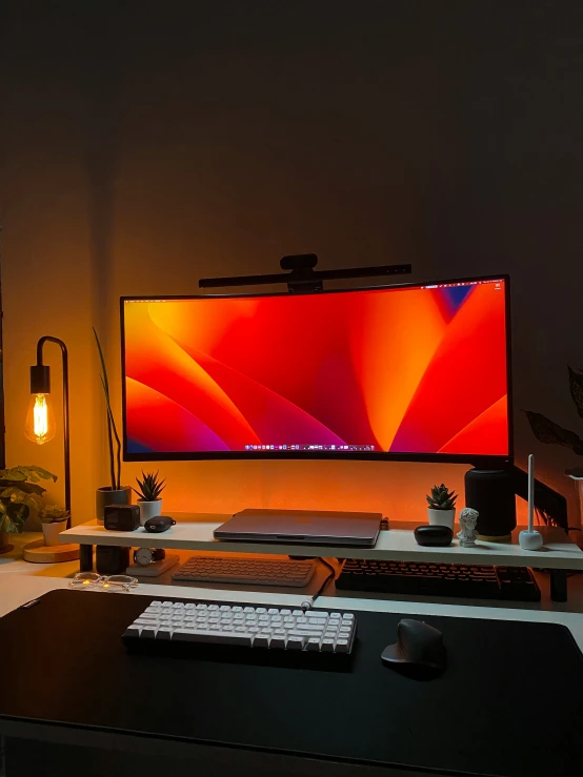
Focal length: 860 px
Does the camera see the desk lamp seen at x=44, y=434 at a greater distance than the keyboard key seen at x=212, y=637? Reply YES or NO.
YES
For this image, is point x=106, y=230 less than 4.6 ft away from the camera? Reply YES or NO.
NO
How far back from the lens is the white mechanical keyboard seen at x=243, y=627? Give it in feet.
The depth is 4.1 ft.
which is deeper the curved ultrawide monitor seen at x=320, y=374 or point x=78, y=367
Point x=78, y=367.
Can you tell how far the dark keyboard on shelf seen at x=439, y=579 is from the camera? Give it in feet.
The depth is 4.8 ft.
